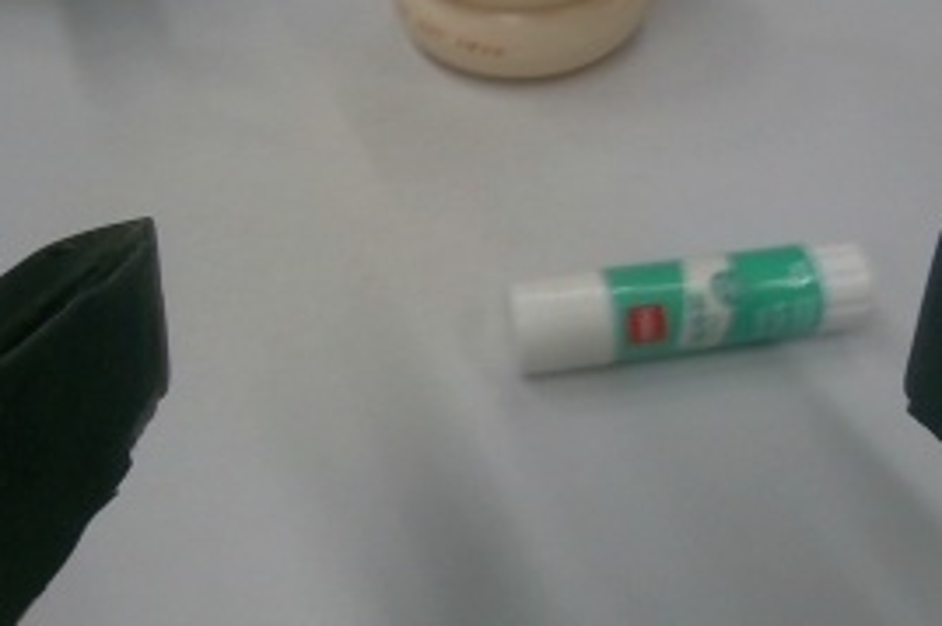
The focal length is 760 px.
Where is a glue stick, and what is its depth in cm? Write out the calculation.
Location: (684, 306)
Edge pixels: (517, 328), (871, 282)
Size in the image = √((871 - 517)² + (328 - 282)²) = 357 px
True size ≈ 9.4 cm
Depth = focal length × true size / size in the image = 760 × 9.4 / 357 = 20.0 cm
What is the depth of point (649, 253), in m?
0.236
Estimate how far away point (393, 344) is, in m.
0.220
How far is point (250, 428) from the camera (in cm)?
20.5
